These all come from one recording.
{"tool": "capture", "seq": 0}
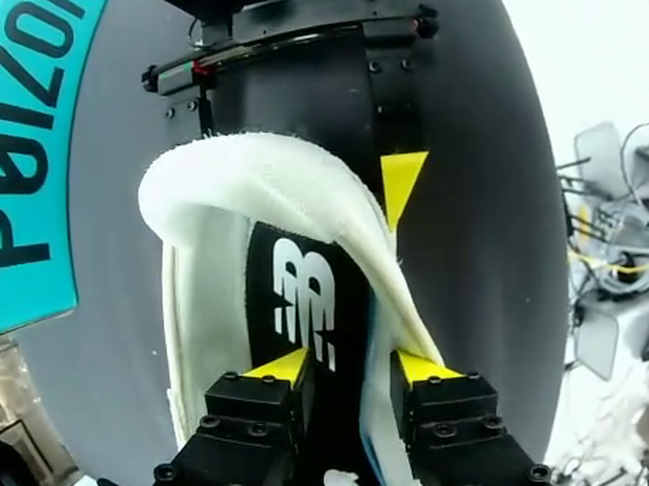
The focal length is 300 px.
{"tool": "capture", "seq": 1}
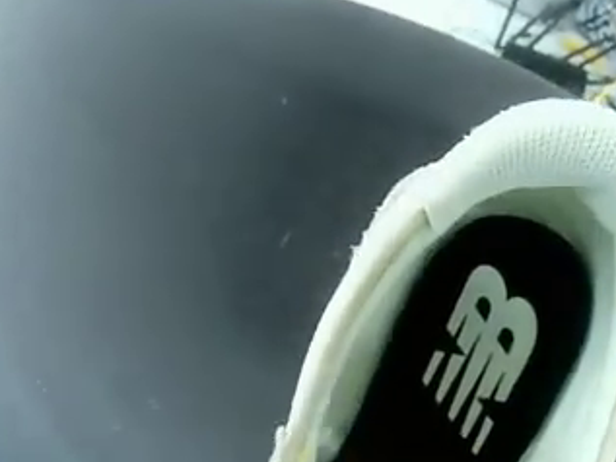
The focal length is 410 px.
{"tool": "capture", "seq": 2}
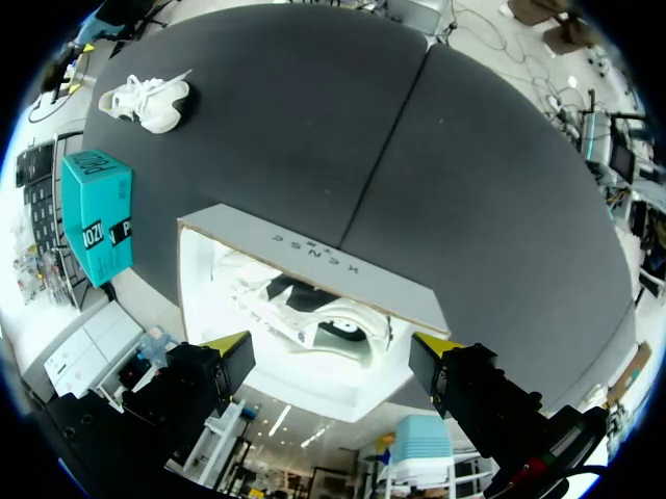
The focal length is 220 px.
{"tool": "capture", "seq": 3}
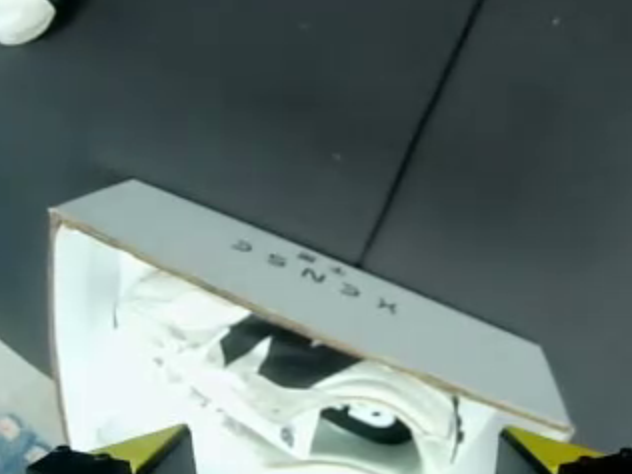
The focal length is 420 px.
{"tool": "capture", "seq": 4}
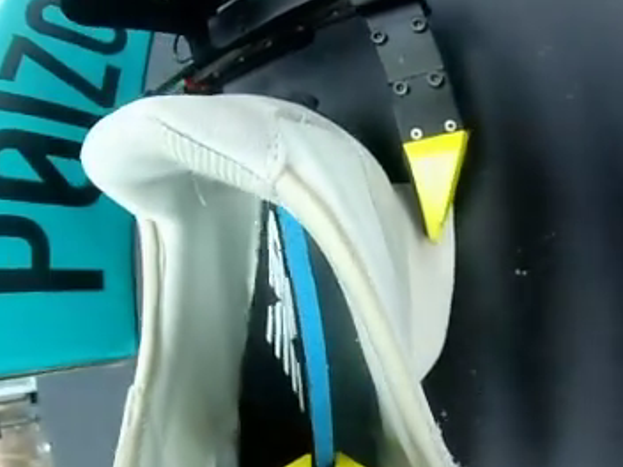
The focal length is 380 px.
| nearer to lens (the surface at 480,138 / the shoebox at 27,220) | surface at 480,138 |
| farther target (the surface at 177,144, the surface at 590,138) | surface at 590,138 |
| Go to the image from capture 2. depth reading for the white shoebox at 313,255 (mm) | 278 |
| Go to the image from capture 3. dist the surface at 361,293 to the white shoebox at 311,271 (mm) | 37 |
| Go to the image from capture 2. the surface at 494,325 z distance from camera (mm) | 323 |
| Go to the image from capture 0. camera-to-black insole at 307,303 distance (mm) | 131 |
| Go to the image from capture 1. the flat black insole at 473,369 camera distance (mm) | 123 |
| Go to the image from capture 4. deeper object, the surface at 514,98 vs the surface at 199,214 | surface at 514,98 |
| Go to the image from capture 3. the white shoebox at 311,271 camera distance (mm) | 290 |
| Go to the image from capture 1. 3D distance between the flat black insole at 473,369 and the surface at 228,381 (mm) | 112 |
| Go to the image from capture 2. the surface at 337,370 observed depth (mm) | 275 |
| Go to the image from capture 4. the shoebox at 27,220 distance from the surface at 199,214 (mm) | 158 |
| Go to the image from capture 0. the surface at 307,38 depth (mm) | 112 |
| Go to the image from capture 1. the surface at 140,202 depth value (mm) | 202 |
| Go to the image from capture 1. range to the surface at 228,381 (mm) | 180 |
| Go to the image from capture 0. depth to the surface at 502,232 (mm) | 149 |
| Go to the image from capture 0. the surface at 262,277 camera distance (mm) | 137 |
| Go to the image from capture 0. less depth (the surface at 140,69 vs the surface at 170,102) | surface at 170,102 |
